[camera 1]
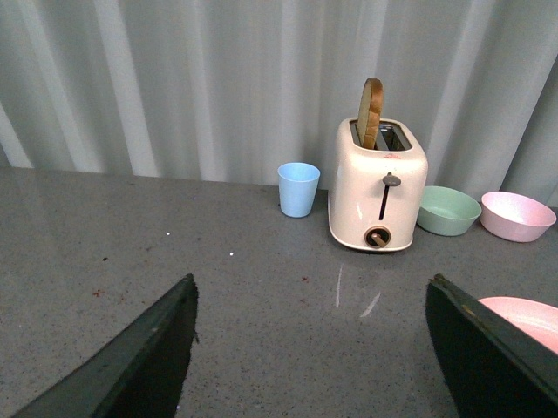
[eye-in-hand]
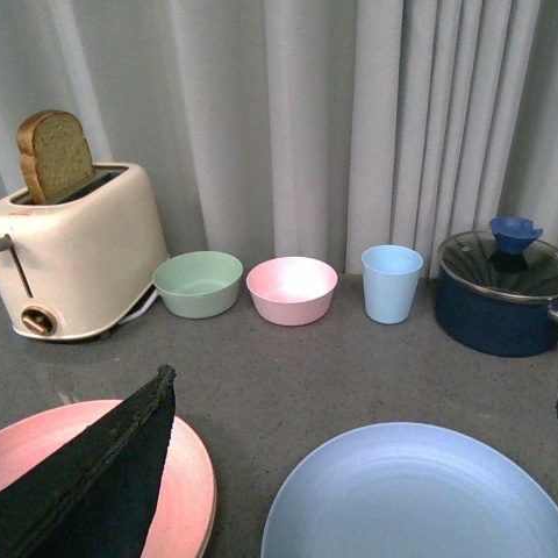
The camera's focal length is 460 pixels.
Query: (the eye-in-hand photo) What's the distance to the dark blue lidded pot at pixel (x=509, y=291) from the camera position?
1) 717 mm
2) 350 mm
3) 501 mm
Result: 3
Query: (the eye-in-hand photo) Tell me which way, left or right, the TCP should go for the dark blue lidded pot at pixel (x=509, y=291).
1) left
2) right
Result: 2
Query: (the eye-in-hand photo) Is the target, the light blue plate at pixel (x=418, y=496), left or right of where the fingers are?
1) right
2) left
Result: 1
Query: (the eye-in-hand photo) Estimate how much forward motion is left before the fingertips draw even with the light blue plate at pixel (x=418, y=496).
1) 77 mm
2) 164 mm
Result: 2
